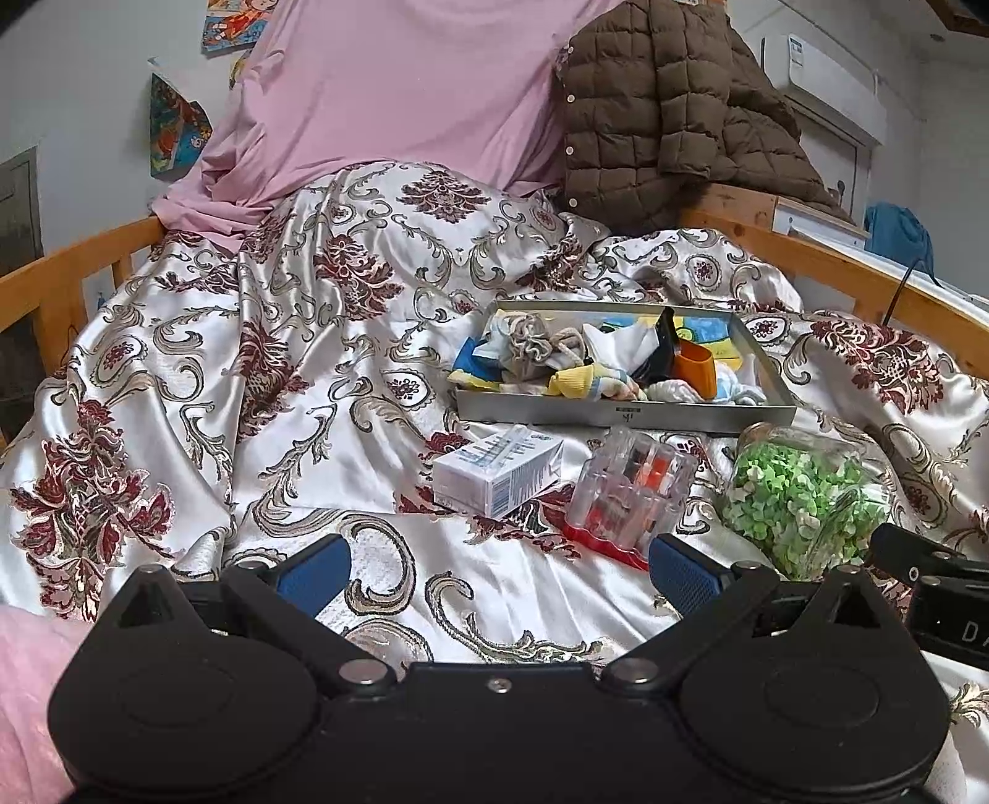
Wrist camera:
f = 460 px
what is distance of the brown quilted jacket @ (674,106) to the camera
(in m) about 0.772 meters
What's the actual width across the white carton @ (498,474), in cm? about 6.4 centimeters
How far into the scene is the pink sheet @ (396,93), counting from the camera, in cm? about 97.2 centimeters
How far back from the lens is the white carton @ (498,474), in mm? about 328 millimeters
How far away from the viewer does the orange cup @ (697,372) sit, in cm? about 40.8 centimeters
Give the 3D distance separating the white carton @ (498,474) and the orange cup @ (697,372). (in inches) about 8.7 inches
